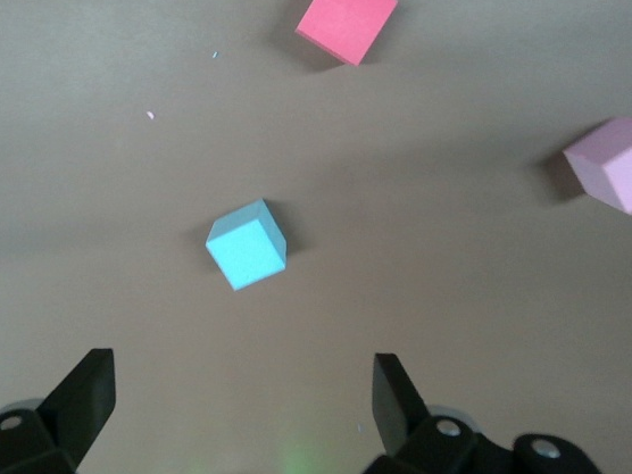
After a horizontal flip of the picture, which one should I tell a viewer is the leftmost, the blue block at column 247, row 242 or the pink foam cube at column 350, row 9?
The pink foam cube.
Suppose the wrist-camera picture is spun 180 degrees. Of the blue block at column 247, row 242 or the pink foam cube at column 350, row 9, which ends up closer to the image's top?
The blue block.
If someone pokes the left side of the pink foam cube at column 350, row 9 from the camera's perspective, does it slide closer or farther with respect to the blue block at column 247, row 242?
Farther.
